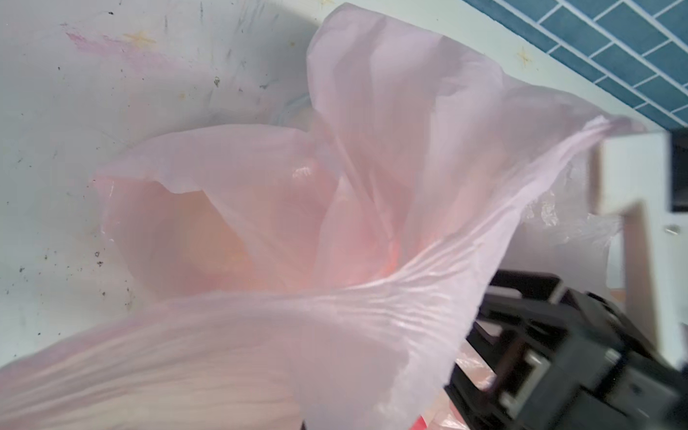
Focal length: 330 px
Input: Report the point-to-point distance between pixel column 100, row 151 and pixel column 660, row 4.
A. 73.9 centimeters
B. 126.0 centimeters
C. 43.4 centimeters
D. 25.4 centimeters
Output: A. 73.9 centimeters
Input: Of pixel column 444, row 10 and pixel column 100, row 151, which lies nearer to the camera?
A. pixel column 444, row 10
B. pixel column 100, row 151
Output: B. pixel column 100, row 151
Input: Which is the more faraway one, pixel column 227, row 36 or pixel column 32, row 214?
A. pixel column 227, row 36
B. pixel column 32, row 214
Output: A. pixel column 227, row 36
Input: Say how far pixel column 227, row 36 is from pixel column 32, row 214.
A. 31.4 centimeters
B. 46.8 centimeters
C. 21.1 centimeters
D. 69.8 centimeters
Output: C. 21.1 centimeters
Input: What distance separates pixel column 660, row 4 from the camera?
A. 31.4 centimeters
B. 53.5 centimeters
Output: B. 53.5 centimeters
